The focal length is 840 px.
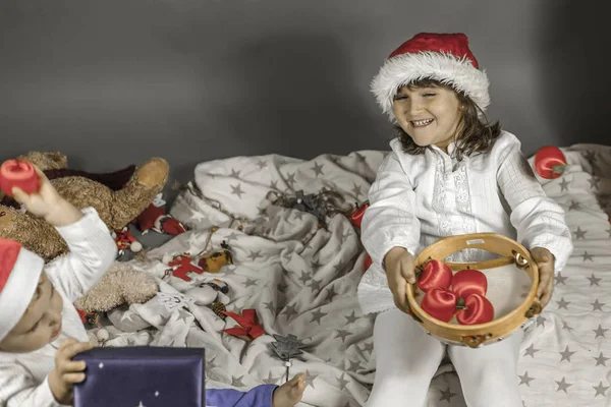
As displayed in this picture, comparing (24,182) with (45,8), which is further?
(45,8)

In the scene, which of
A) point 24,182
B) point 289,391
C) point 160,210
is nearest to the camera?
point 24,182

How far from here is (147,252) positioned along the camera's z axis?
2.12m

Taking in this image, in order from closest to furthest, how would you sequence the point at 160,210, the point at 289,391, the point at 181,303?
the point at 289,391
the point at 181,303
the point at 160,210

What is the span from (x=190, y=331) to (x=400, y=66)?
721 millimetres

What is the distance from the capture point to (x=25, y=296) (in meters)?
1.10

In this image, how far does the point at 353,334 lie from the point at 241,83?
109cm

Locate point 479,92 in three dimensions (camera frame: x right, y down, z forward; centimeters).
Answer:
(34, -22, 164)

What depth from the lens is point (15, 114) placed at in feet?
8.49

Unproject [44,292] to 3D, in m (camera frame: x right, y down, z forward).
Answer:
(-0.35, 0.12, 1.13)

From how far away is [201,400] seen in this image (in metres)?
1.16

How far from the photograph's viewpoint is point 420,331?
1573 millimetres

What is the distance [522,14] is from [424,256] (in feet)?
4.54

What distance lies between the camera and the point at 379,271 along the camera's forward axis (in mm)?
1679

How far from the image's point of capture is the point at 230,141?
256cm

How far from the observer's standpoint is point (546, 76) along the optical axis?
261 centimetres

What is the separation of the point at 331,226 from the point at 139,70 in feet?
2.92

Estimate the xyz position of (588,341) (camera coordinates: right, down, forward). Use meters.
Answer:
(0.59, 0.29, 1.75)

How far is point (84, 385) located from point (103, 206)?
0.97 metres

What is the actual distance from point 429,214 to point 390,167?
0.13 metres

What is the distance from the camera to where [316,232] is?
215 cm

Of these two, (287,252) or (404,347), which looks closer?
(404,347)

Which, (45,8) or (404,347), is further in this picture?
(45,8)
